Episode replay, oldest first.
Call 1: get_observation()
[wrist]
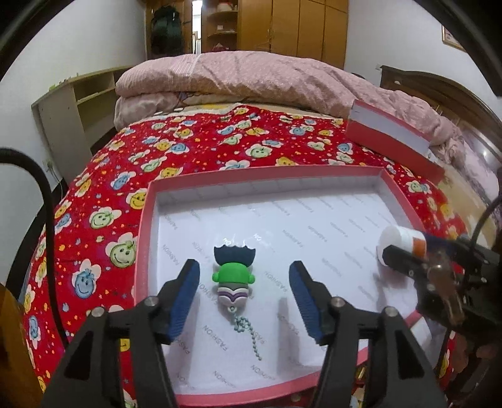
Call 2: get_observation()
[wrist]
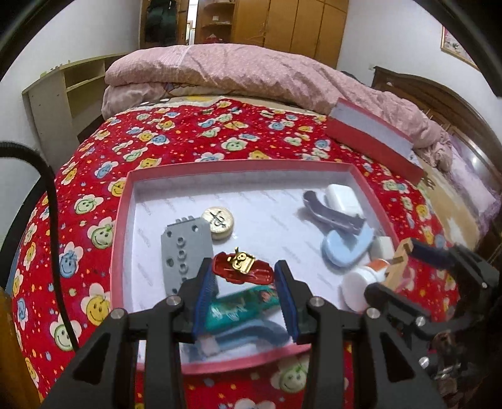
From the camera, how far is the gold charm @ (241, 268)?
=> 4.3 inches
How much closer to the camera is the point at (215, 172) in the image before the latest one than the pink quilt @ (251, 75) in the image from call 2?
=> 13.8 inches
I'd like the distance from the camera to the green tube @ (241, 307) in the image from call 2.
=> 4.9 inches
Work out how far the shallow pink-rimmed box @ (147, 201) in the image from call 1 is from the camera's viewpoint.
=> 5.7 inches
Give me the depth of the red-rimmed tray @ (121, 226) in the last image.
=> 5.5 inches
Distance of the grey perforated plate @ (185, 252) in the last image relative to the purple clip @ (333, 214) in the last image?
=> 6.0 inches
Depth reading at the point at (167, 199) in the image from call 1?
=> 6.8 inches
